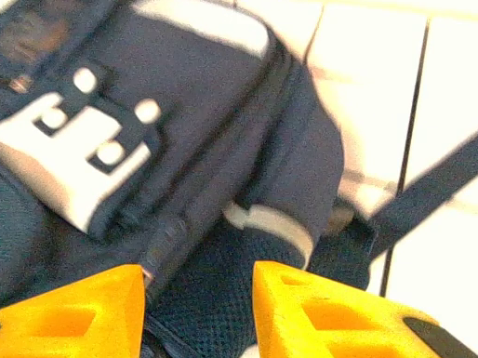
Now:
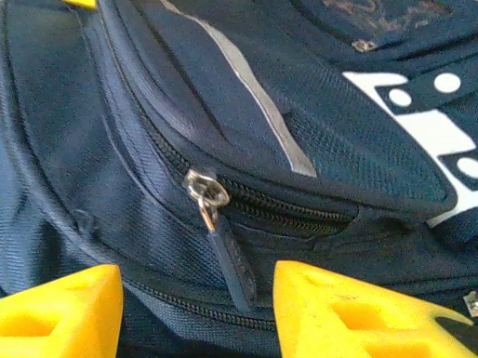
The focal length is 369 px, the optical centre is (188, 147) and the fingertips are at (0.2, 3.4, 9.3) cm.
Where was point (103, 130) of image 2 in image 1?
out of view
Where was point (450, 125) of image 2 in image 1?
[100, 115]
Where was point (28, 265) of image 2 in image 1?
out of view
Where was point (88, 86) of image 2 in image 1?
out of view
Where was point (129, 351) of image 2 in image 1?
out of view
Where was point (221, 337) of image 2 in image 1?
out of view
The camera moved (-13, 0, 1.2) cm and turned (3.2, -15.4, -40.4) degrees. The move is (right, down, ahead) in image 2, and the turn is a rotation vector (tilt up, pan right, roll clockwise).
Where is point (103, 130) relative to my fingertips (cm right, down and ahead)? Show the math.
Match in image 1: out of view, so can't triangulate
Estimated depth ≈ 12.9 cm
Right of the camera = (x - centre x) · depth / focal length = (103 - 188) · 12.9 / 369 = -3.0 cm
Down from the camera = (y - centre y) · depth / focal length = (130 - 147) · 12.9 / 369 = -0.6 cm
Offset = (right, down, depth) - fingertips = (-3.0, -0.6, 12.9) - (0.2, 3.4, 9.3) = (-3.2, -4.0, 3.6) cm
Would the fingertips close on that exact spot? no
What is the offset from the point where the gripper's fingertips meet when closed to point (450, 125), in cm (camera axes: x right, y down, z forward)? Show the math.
Match in image 1: (100, 115)
Lens distortion: small
Corrected for the turn = (100, 115) rotated by (-3.2, 15.4, 40.4) degrees = (227, 120)
Parallax in x = 227 - 450 = -223 px
Pixels from centre = 227 - 188 = 39 px
Depth = (focal length · move right - pixels from centre · move ahead) / parallax = (369 · (-13) - 39 · 1.2) / (-223) = (-4797 - 46.8) / (-223) = -4843.8 / (-223) = 21.7 cm
Right of the camera ≈ 15.6 cm
Down from the camera ≈ -1.3 cm
Offset = (right, down, depth) - fingertips = (15.6, -1.3, 21.7) - (0.2, 3.4, 9.3) = (15.4, -4.7, 12.4) cm
Would the fingertips close on that exact spot? no
